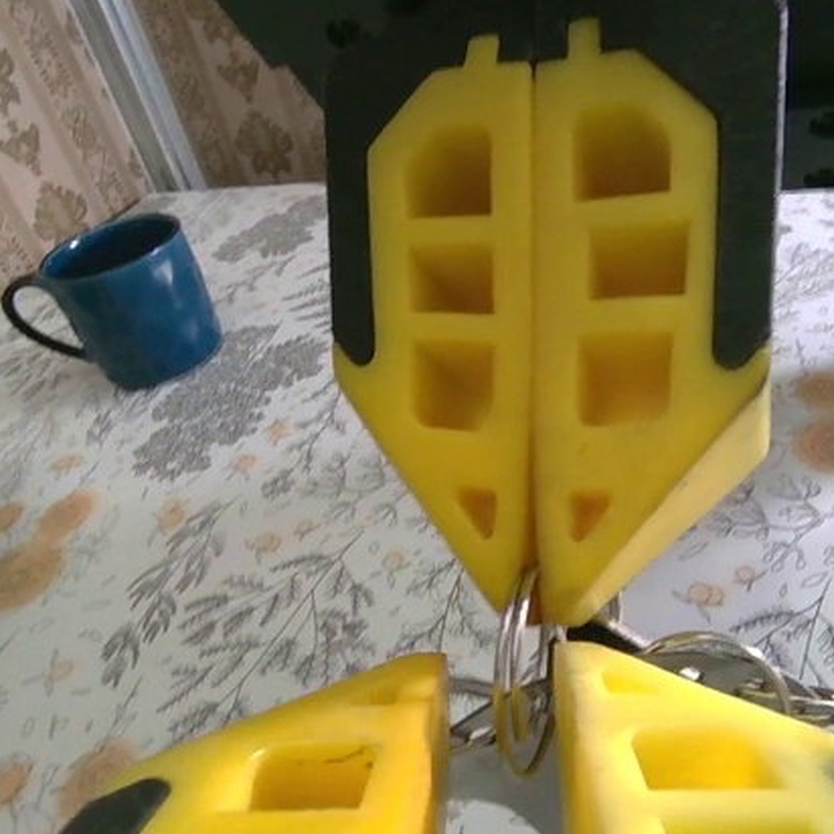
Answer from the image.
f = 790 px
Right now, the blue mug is 0.44 m from the gripper tips.
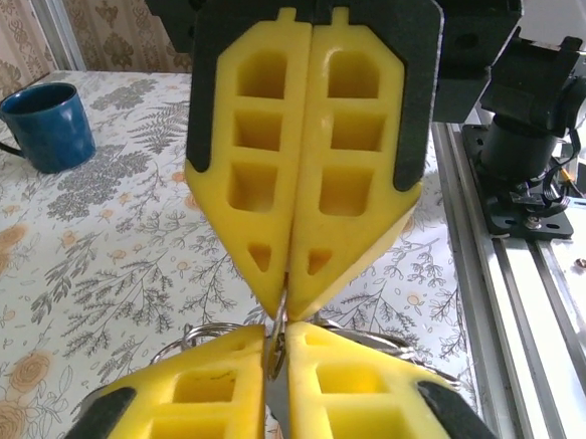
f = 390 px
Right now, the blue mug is 0.45 m from the gripper tips.
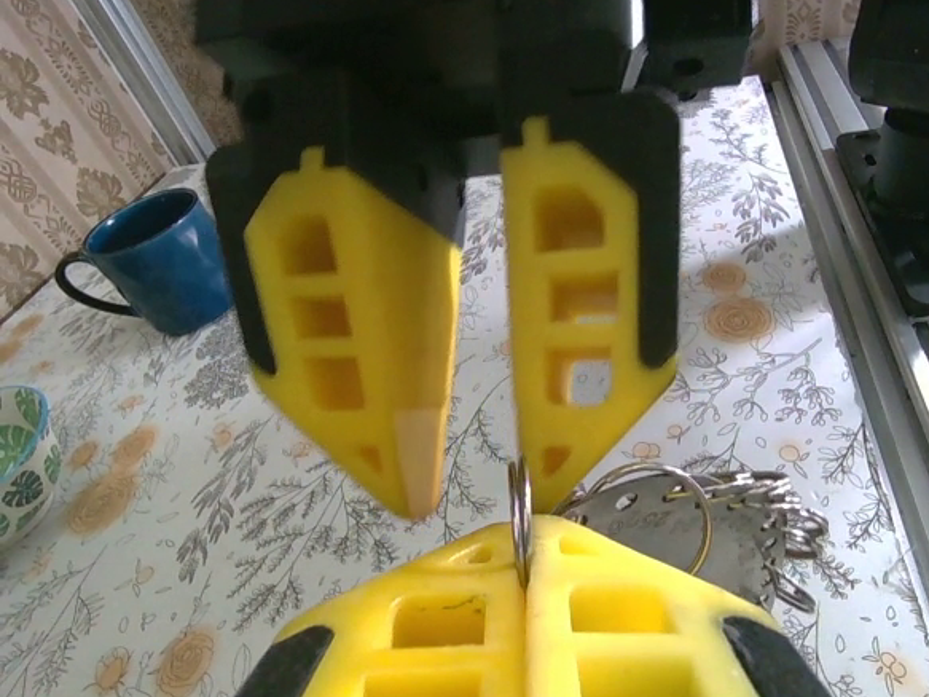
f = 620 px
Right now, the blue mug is 0.44 m from the gripper tips.
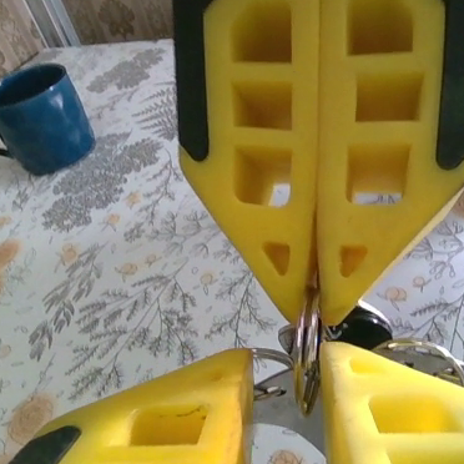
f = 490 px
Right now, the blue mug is 0.44 m from the gripper tips.
